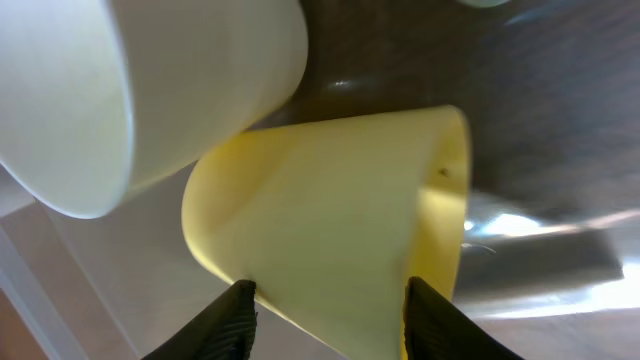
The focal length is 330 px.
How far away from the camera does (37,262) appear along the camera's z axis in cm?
33.9

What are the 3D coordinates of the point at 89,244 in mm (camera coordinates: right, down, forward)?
(-198, 54, 273)

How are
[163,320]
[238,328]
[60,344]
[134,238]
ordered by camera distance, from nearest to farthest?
[238,328]
[134,238]
[163,320]
[60,344]

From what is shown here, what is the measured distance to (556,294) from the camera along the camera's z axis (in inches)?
4.71

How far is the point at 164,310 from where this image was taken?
0.254 metres

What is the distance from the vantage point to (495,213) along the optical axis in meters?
0.119

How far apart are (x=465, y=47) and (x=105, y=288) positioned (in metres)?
0.334

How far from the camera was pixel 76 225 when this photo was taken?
27.2 centimetres

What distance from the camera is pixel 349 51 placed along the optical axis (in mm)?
122

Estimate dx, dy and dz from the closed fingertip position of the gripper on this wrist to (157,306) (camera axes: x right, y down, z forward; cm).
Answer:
(-13.1, 6.6, 16.1)

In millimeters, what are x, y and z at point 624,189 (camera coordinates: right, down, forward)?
(94, 3, 100)

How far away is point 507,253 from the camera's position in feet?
0.401

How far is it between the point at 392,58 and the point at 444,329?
0.295ft

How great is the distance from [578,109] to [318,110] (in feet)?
0.291

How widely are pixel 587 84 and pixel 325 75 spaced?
8.5 centimetres

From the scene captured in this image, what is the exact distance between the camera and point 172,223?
0.209 metres

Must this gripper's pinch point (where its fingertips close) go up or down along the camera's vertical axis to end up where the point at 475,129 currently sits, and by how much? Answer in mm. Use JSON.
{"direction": "up", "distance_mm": 51}

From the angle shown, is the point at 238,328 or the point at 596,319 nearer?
the point at 238,328

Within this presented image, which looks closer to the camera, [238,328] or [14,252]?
[238,328]

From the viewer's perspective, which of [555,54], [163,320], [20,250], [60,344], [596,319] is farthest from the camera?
[60,344]

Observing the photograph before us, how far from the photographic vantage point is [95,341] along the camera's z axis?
34.5 cm

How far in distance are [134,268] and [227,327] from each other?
226 millimetres

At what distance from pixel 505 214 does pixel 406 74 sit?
0.204 feet

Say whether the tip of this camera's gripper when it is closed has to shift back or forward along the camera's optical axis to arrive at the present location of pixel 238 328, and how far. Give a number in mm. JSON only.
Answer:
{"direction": "back", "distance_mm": 20}

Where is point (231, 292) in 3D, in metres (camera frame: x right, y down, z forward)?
(-0.023, 0.028, 0.082)

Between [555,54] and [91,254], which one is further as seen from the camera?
[91,254]

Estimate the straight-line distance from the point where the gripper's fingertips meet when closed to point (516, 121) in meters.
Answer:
0.084
